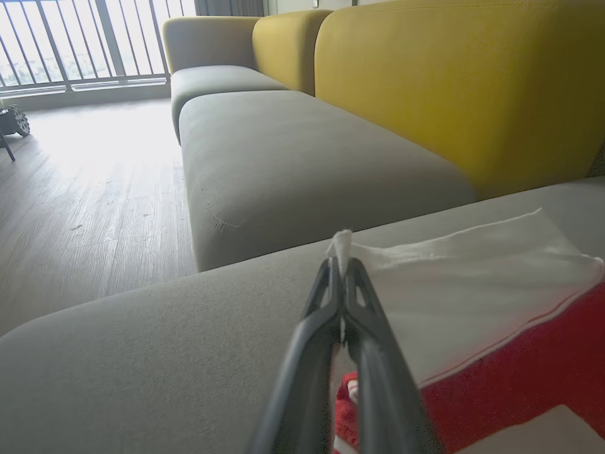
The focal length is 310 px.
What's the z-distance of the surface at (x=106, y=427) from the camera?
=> 22.6 centimeters
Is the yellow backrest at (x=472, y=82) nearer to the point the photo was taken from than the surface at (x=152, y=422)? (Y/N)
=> N
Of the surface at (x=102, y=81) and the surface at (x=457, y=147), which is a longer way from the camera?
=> The surface at (x=102, y=81)
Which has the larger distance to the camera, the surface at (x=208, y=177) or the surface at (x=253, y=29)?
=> The surface at (x=253, y=29)
